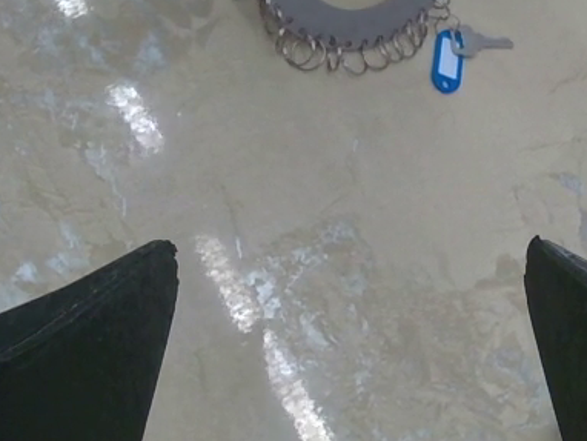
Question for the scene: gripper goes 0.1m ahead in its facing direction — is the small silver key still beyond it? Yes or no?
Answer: Yes.
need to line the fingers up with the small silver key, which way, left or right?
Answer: right
